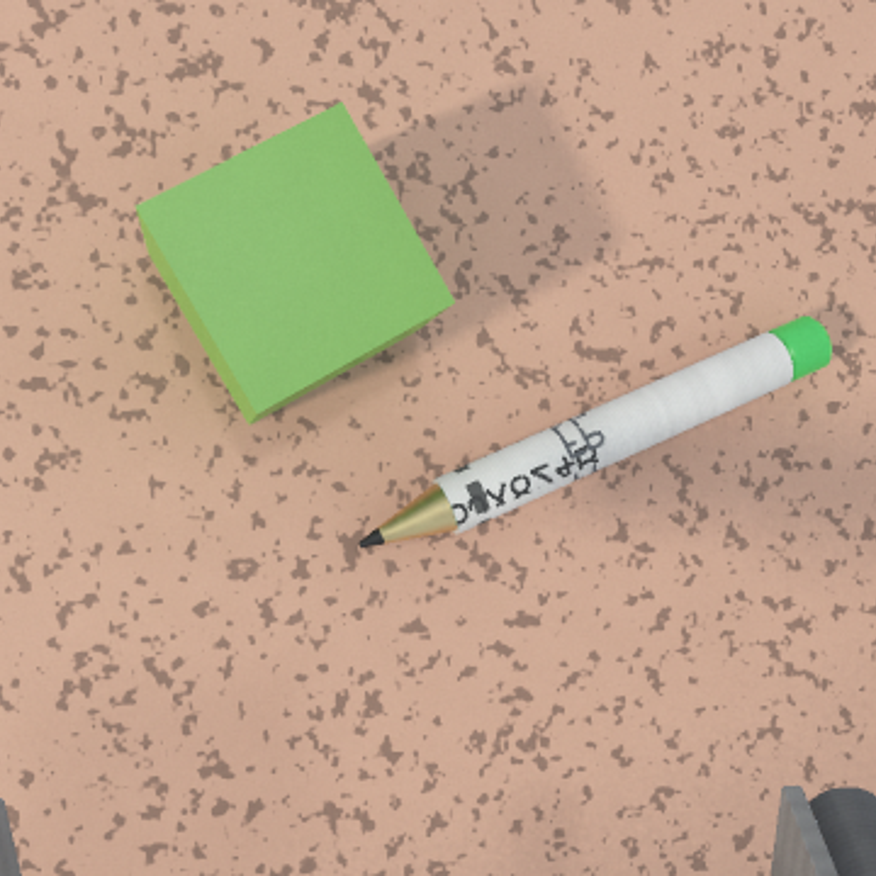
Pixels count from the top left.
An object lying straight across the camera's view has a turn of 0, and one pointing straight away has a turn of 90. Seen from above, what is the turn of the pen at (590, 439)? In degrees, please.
23 deg
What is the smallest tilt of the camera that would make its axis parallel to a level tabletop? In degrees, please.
78 deg
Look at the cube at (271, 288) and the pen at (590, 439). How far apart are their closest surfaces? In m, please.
0.023 m
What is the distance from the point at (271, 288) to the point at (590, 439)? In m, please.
0.063 m
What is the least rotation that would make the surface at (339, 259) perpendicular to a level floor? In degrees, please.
90 deg
